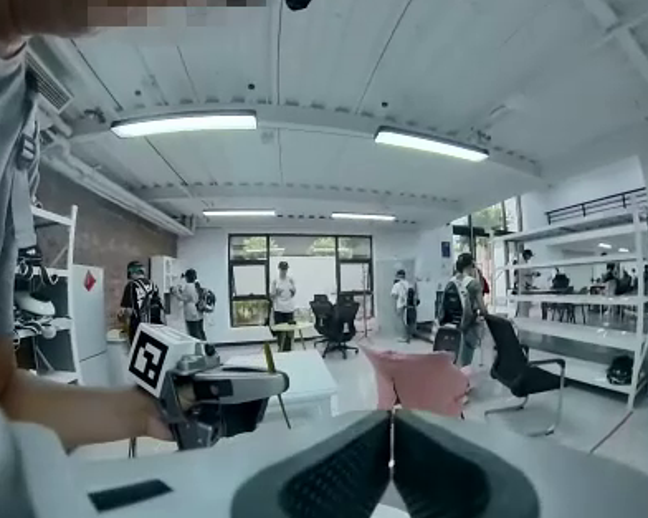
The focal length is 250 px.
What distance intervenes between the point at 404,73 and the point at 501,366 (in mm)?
2428

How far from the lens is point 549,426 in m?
1.17

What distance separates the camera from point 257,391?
0.27 metres

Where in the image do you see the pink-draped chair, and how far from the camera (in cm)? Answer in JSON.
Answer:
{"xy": [425, 378], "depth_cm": 118.6}

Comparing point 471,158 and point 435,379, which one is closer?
point 435,379

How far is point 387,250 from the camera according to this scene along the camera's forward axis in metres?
4.61

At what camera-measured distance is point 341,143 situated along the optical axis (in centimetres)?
279.3

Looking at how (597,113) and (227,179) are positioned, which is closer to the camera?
(597,113)

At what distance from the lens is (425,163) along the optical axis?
3062mm

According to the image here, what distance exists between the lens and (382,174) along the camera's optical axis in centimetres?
352.6

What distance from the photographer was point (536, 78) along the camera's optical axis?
4.374ft

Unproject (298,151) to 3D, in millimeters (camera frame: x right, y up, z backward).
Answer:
(-339, 1288, -3029)

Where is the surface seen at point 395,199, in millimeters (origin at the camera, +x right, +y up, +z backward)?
(1197, 1048, -4178)

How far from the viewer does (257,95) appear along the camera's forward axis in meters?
2.06

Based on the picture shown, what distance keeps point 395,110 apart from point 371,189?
200.0 centimetres

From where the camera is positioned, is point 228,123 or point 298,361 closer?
point 298,361

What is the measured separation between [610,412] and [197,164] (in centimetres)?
523.8

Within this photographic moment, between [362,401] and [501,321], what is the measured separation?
5.641 ft
